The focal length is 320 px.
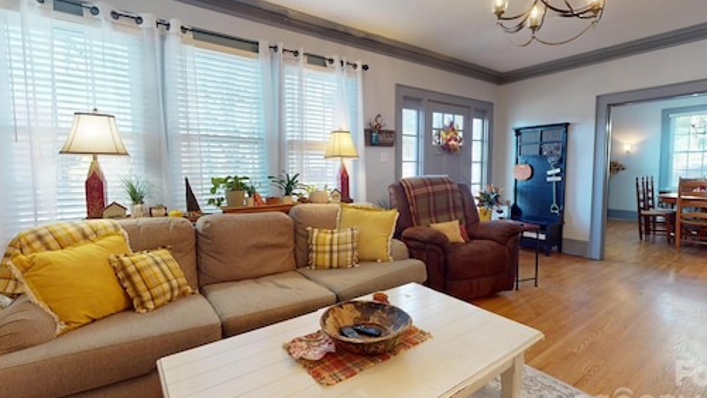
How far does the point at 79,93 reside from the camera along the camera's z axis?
7.45 feet

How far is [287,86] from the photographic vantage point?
3037mm

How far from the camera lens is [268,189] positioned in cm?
306

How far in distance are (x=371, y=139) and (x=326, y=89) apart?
28.8 inches

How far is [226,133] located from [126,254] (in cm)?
131

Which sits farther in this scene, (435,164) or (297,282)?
(435,164)

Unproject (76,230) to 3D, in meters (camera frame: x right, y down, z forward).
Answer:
(-1.49, 0.17, 1.85)

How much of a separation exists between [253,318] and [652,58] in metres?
4.83

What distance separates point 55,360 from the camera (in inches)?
53.2

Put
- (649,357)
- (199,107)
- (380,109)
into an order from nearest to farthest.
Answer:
(649,357) < (199,107) < (380,109)

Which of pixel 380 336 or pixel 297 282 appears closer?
pixel 380 336

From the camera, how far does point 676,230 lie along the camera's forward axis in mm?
4503

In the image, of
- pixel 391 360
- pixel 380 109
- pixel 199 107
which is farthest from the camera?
pixel 380 109

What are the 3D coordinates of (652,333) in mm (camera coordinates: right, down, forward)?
(2148, 961, 2235)

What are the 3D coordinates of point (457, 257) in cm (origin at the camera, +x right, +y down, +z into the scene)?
(89, 49, 270)

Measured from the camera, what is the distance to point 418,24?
322 cm

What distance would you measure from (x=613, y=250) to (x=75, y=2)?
6372 millimetres

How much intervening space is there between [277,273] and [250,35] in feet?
6.78

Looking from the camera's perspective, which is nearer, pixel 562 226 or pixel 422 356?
pixel 422 356

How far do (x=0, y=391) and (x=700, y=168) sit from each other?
30.3ft

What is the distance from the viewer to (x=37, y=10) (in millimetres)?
2111

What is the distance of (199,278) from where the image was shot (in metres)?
2.17

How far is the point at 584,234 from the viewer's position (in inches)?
163
